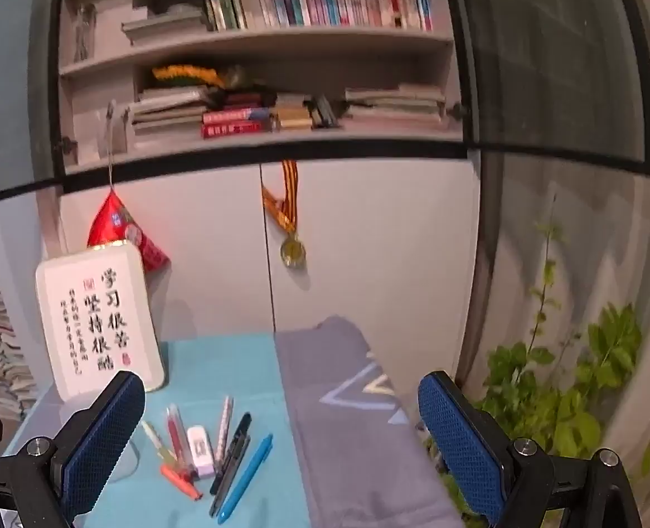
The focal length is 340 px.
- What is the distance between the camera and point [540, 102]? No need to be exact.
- 23 inches
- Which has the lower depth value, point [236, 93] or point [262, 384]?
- Point [262, 384]
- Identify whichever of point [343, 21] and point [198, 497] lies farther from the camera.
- Point [343, 21]
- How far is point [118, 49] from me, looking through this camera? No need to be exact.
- 25 inches
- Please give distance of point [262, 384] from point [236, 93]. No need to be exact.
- 29 inches
